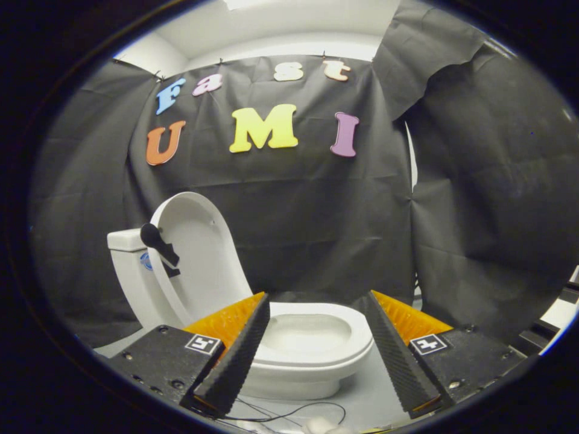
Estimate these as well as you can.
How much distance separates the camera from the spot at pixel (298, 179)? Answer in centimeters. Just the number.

107.1

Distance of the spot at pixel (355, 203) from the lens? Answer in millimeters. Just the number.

1075

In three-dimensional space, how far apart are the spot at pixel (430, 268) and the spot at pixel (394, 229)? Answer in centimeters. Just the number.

36.9

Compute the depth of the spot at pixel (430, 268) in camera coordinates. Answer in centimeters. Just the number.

66.6

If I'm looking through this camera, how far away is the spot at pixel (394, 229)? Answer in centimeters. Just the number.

98.3

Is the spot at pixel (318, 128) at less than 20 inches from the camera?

no

